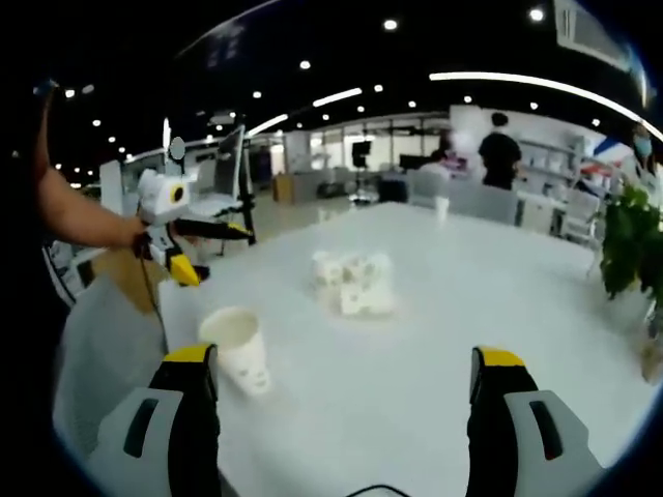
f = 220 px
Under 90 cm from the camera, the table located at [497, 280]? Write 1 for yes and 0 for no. 1
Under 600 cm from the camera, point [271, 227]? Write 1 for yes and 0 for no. 1
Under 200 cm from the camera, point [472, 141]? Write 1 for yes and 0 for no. 0
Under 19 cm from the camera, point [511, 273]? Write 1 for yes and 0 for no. 0
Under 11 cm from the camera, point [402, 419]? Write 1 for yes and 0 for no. 0
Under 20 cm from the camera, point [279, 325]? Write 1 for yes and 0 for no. 0
